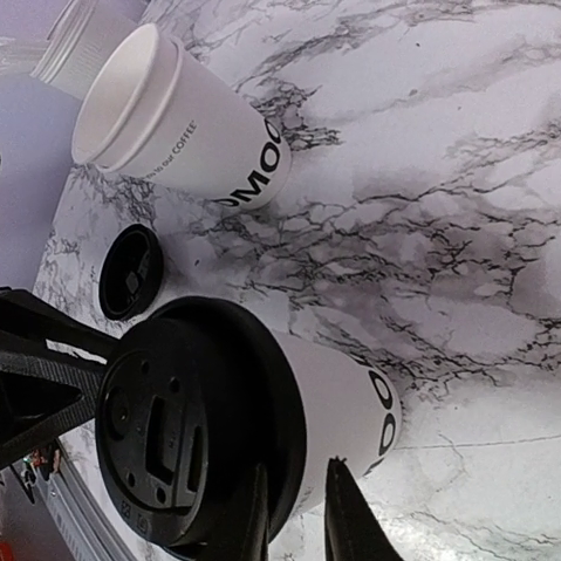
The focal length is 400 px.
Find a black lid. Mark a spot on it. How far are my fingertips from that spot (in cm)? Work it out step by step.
Where the fingertips would meet: at (297, 482), depth ~ 9.4 cm
Black lid: at (134, 264), depth ~ 36.7 cm
Ahead = object depth - fingertip depth = 36.7 - 9.4 = 27.3 cm
Right of the fingertips ~ -15.3 cm
Down from the fingertips ~ -6.5 cm
Distance = sqrt(ahead**2 + right**2 + down**2) = sqrt(27.3**2 + (-15.3)**2 + (-6.5)**2) = 32.0 cm
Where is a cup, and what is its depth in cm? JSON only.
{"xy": [159, 122], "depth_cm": 18.1}
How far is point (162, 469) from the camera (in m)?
0.106
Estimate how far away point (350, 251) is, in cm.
22.6
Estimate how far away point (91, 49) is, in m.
0.317
